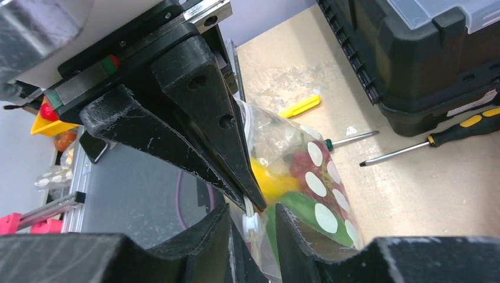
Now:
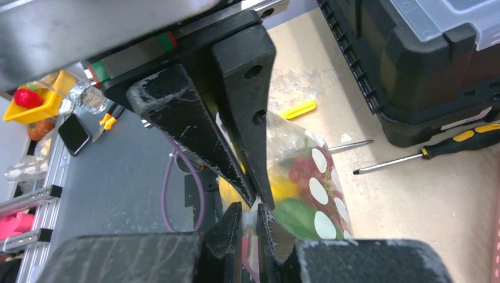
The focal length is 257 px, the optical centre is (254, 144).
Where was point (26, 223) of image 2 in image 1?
[56, 228]
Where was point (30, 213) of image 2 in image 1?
[60, 219]
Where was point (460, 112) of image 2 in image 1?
[461, 97]
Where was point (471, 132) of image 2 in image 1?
[479, 117]
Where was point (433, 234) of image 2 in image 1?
[443, 223]
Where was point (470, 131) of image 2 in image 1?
[478, 116]
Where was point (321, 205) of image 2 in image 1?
[320, 197]
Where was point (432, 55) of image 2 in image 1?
[423, 41]
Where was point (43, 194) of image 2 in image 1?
[69, 200]
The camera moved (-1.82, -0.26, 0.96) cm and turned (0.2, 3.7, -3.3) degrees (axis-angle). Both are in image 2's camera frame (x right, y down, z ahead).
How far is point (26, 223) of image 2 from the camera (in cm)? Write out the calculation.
Same point in image 1: (56, 228)
Lens distortion: small
Corrected for the turn = (56, 228) rotated by (-0.2, -3.7, 3.3) degrees = (23, 221)
Disparity in x = 23 - 26 = -3 px, too small to triangulate
Estimated depth ≈ 64.9 cm
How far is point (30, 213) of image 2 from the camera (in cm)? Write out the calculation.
Same point in image 1: (60, 219)
Lens distortion: small
Corrected for the turn = (60, 219) rotated by (-0.2, -3.7, 3.3) degrees = (28, 212)
Disparity in x = 28 - 30 = -2 px, too small to triangulate
Estimated depth ≈ 67.7 cm
